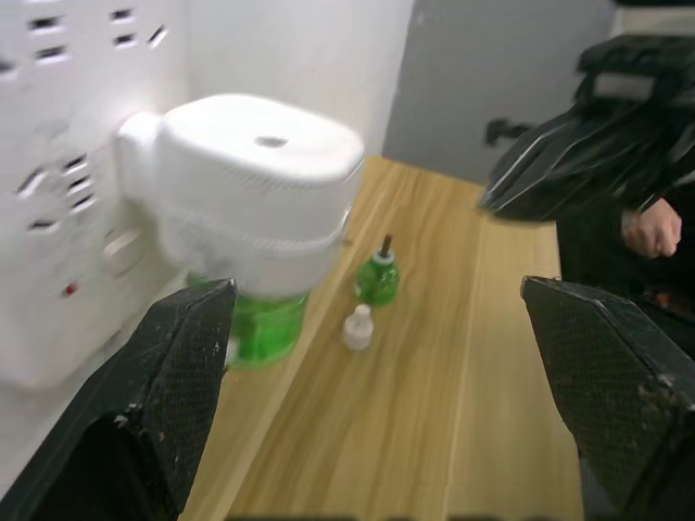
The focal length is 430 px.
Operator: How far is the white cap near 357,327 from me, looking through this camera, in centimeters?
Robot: 34.4 cm or so.
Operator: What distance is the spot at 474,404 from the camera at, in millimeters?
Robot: About 328 mm from the camera.
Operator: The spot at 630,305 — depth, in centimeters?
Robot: 7.7 cm from the camera.
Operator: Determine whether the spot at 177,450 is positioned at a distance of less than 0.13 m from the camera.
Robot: Yep.
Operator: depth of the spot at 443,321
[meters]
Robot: Its depth is about 0.388 m.
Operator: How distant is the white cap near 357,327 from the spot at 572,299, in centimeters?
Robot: About 26.7 cm apart.
